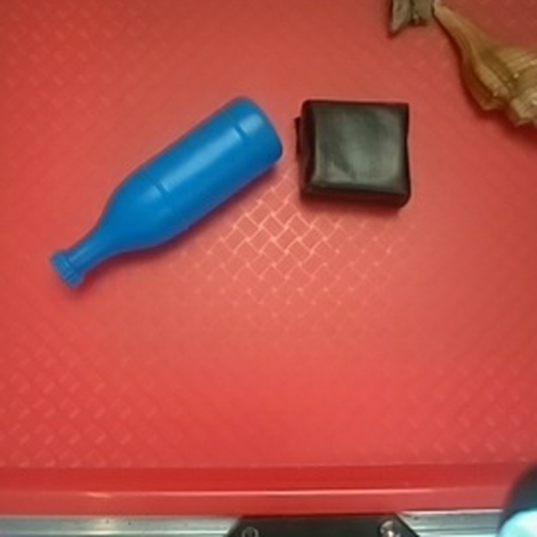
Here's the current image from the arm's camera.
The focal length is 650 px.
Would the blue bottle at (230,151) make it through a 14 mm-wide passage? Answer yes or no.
no

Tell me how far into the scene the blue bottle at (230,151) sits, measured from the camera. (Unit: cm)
approximately 28.7 cm

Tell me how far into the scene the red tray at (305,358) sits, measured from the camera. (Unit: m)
approximately 0.300 m

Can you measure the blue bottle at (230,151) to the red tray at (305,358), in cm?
approximately 9.9 cm

